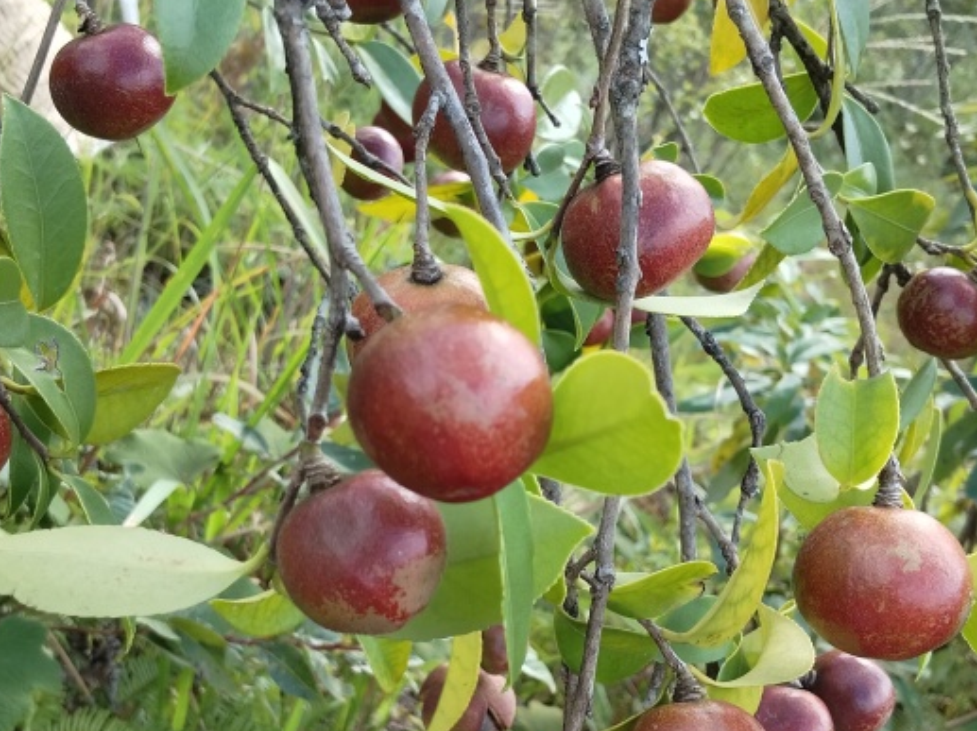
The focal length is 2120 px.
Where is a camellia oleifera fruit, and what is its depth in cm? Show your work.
Position in the image: (881, 580)
Edges: (794, 565), (970, 599)
Size in the image = sqrt((970 - 794)^2 + (599 - 565)^2) = 179 px
Actual size: about 3.9 cm
Distance from the camera = focal length * actual size / size in the image = 2120 * 3.9 / 179 = 46.2 cm
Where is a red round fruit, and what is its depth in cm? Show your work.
Position in the image: (450, 405)
Edges: (352, 371), (548, 435)
Size in the image = sqrt((548 - 352)^2 + (435 - 371)^2) = 206 px
Actual size: about 3.5 cm
Distance from the camera = focal length * actual size / size in the image = 2120 * 3.5 / 206 = 36.0 cm
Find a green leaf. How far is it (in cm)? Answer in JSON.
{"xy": [101, 571], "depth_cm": 38.2}
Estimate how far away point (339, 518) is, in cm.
39.3
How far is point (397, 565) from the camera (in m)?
0.392
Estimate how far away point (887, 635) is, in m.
0.456
